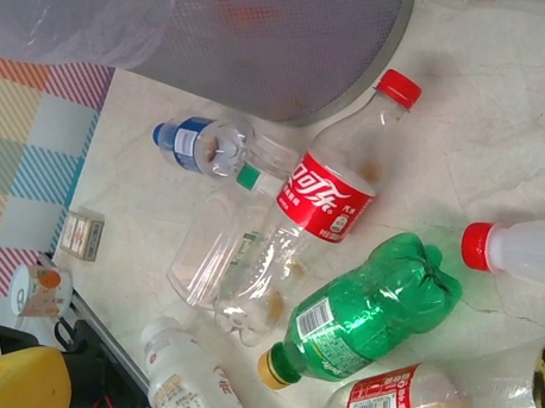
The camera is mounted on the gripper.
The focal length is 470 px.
**Does the green plastic bottle at (396, 296) fall inside the left half of the frame?
A: yes B: no**
B

**Should a stitched panorama frame go on the left or right edge to reveal more space on the red cap at (396, 86)'s side of the gripper?
A: left B: right**
B

**A graduated filter darkens the photo progressively toward its top edge. Which of the green plastic bottle at (396, 296) or the red cap at (396, 86) gets darkened more?
A: the green plastic bottle B: the red cap**
B

**Would the horizontal pixel coordinate of the centre be smaller than that of the green plastic bottle at (396, 296)?
A: yes B: no**
A

